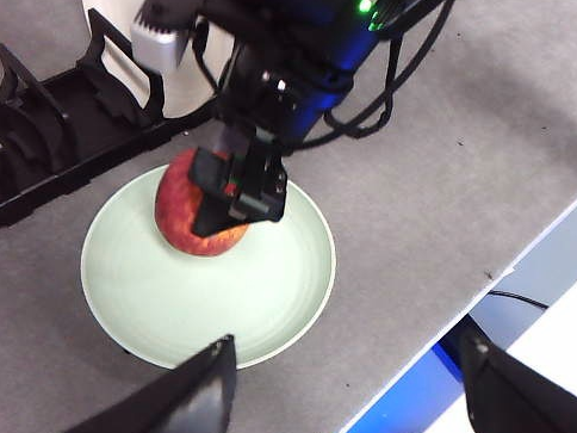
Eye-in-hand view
1. If this photo were printed on thin paper and viewed from the back against a light, which side would the rack at <43, 133> be on, right or left?
right
2. Looking at this photo's reflection in a mirror, which side of the picture is the apple on, right or left?
right
